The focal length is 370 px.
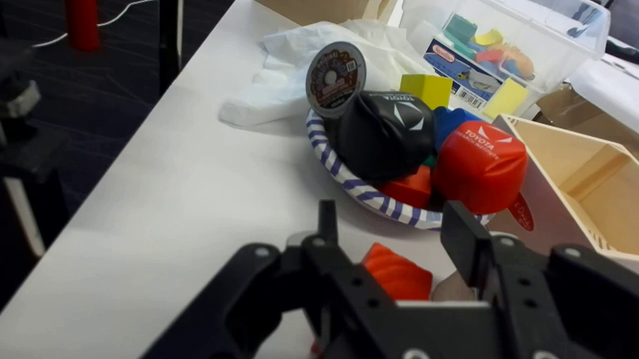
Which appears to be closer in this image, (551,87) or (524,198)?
(524,198)

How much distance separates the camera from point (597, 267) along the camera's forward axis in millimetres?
109

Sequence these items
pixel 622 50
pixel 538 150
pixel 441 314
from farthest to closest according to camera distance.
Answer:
1. pixel 622 50
2. pixel 538 150
3. pixel 441 314

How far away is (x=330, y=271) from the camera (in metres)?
0.100

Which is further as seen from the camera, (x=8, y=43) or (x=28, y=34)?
(x=28, y=34)

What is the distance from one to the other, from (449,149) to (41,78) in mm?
1586

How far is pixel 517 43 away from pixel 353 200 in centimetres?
23.1

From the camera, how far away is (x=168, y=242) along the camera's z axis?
0.197m

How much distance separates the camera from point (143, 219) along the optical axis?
7.90 inches

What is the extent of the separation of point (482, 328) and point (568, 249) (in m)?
0.052

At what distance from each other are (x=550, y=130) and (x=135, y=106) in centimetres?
141.4

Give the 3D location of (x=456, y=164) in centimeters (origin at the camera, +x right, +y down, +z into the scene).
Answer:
(7.9, -1.0, 21.8)

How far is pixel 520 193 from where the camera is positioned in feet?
0.846

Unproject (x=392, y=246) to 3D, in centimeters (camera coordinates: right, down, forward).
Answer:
(4.6, 4.4, 24.4)

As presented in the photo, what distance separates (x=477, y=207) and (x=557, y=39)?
0.207 meters

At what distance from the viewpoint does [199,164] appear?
0.240m

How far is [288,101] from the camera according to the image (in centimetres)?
28.6

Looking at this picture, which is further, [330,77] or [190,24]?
[190,24]

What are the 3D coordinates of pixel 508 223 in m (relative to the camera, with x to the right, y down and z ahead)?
(0.137, 0.031, 0.270)

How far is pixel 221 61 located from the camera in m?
0.333

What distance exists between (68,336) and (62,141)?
0.272ft

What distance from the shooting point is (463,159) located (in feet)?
0.707

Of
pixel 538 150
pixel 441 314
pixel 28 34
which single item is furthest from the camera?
pixel 28 34
